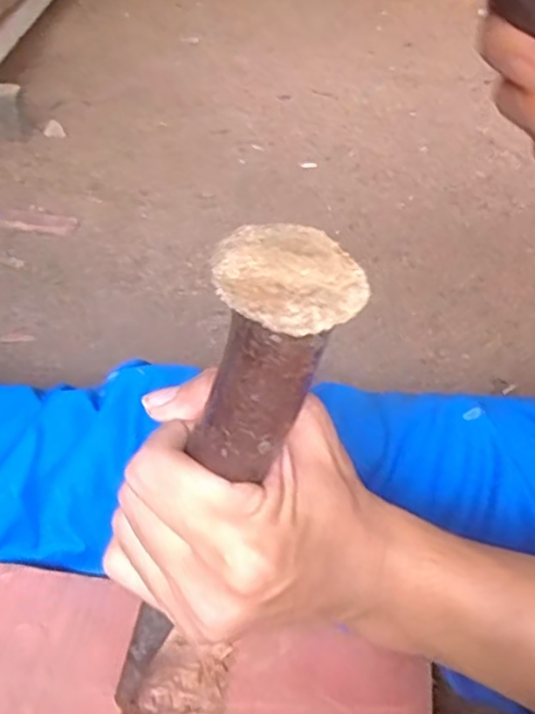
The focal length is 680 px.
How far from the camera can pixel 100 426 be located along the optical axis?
409 millimetres

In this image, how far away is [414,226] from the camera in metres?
0.956

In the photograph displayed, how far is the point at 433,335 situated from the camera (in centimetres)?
72.4

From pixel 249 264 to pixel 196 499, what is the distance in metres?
0.082

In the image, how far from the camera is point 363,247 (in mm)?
938

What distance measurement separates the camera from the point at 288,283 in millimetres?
179

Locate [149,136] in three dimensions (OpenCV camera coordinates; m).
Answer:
(-0.207, -0.394, 1.150)

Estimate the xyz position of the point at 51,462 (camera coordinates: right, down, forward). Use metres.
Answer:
(-0.127, 0.058, 0.406)

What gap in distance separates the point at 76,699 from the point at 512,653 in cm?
22.6

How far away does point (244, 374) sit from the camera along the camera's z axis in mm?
199

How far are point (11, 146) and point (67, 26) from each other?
3.462ft

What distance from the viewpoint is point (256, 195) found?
1.051m

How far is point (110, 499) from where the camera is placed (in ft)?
1.279

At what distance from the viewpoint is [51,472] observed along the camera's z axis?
40.1cm

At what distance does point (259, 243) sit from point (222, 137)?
1117mm

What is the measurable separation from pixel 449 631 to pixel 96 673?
0.665ft

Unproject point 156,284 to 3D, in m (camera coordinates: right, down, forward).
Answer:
(-0.129, -0.091, 0.778)
